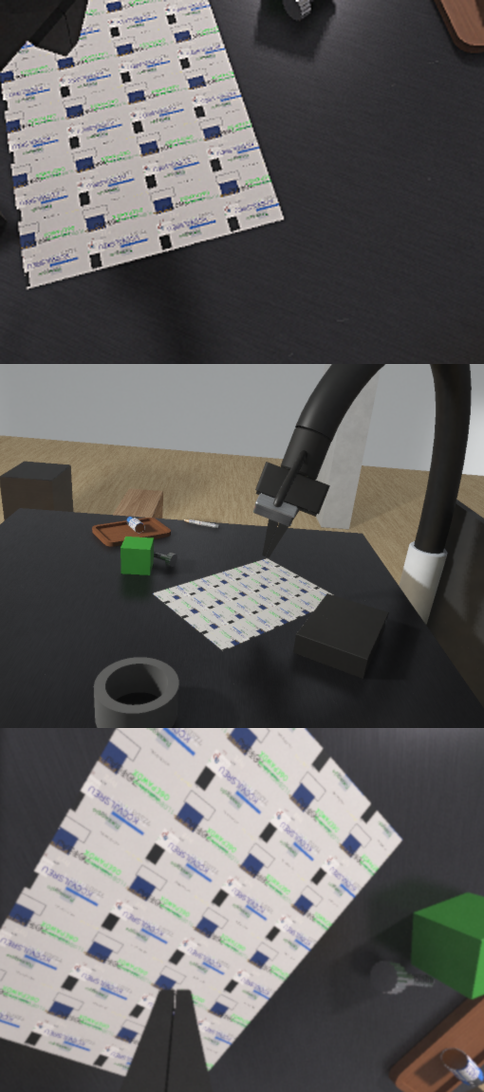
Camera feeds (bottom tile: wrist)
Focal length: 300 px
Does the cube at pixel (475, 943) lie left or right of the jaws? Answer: Right
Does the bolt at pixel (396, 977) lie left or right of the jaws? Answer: Right
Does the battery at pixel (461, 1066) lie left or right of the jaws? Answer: Right
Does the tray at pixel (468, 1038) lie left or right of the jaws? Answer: Right
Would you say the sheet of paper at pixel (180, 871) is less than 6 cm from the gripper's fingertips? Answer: No
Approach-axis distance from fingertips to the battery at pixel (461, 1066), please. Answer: 6.2 cm
